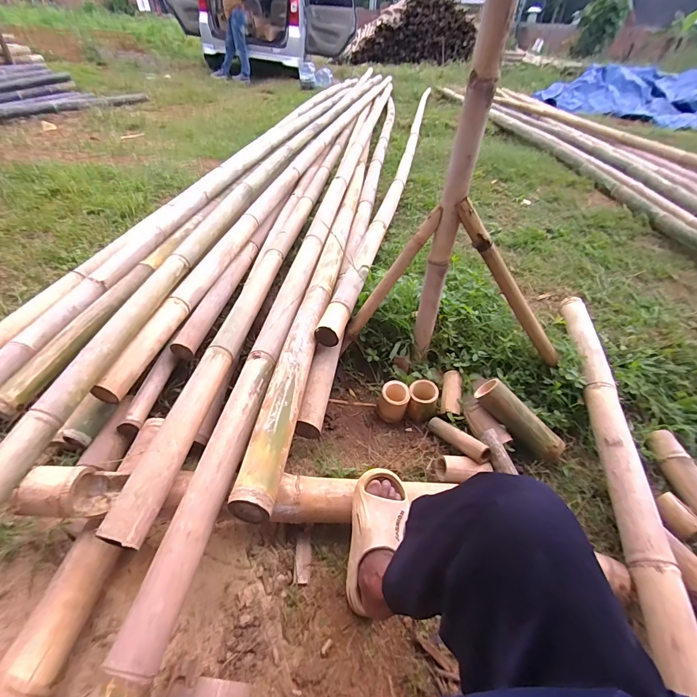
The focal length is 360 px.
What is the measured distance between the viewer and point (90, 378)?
2.607 ft

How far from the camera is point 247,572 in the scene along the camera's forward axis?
709 mm

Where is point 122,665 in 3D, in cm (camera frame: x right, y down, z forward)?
(-29.1, 40.8, 46.0)

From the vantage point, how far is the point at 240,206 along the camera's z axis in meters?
1.44

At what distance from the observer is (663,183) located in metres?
2.06

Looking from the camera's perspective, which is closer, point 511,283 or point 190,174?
point 511,283

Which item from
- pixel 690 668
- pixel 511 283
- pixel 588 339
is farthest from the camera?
pixel 588 339

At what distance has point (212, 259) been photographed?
1.26 metres

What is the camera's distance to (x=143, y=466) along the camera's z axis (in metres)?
0.64

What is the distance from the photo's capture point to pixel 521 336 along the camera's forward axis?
1.09m

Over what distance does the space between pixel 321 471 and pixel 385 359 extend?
0.40m

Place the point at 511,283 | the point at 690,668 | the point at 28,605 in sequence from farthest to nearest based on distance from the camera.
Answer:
the point at 511,283
the point at 28,605
the point at 690,668

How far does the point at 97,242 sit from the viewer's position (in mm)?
1429

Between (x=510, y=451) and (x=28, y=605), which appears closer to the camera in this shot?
(x=28, y=605)

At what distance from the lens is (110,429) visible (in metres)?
0.90

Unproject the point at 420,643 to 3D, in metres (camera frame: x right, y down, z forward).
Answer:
(0.133, 0.548, 0.664)

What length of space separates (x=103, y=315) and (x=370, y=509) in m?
1.01

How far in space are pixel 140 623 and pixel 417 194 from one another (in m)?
1.98

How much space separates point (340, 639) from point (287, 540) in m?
0.20

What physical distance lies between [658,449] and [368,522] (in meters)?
0.78

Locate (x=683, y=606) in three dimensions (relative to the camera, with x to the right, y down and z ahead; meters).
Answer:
(0.569, 0.438, 0.607)

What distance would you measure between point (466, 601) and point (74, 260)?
1.63 m

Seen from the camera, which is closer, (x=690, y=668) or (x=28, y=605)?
(x=690, y=668)
